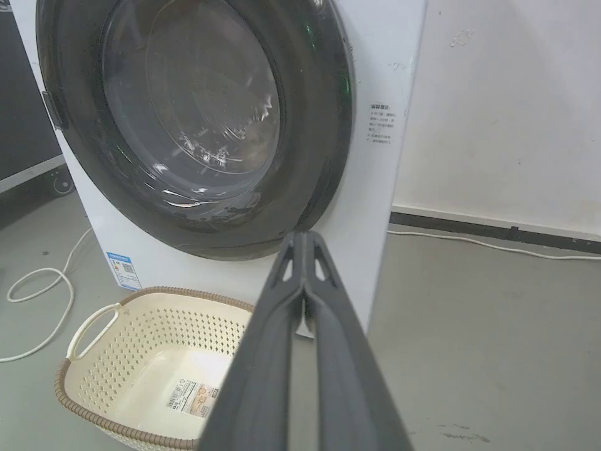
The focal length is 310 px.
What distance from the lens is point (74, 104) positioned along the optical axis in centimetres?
47.2

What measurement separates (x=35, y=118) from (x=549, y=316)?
1694 millimetres

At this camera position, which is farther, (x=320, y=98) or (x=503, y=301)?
(x=503, y=301)

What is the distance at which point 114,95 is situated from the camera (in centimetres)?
48.6

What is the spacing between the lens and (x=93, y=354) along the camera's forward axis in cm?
50.0

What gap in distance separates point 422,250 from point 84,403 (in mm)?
877

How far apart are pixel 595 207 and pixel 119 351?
1.249 metres

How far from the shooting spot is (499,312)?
73.7 centimetres

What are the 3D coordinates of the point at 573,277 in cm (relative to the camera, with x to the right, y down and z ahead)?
(75.1, 14.3, 82.8)

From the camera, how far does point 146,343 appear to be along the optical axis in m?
0.613

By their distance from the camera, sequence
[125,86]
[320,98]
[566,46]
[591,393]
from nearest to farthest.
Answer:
[320,98] < [125,86] < [591,393] < [566,46]

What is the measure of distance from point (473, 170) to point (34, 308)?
124.4cm

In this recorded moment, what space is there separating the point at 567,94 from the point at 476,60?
0.783 ft

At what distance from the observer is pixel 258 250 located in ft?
1.588

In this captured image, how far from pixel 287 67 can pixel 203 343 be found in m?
0.543

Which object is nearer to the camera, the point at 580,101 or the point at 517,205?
the point at 580,101

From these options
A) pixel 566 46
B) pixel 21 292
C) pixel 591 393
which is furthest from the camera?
pixel 21 292

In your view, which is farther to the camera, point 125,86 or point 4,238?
point 4,238

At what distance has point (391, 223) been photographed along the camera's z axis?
3.444 ft

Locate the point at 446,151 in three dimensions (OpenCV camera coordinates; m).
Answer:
(0.423, -0.215, 0.888)

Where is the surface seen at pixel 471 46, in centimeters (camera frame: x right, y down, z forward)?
(42.4, -44.5, 74.6)

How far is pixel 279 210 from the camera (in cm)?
43.5

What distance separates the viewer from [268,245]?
0.472m
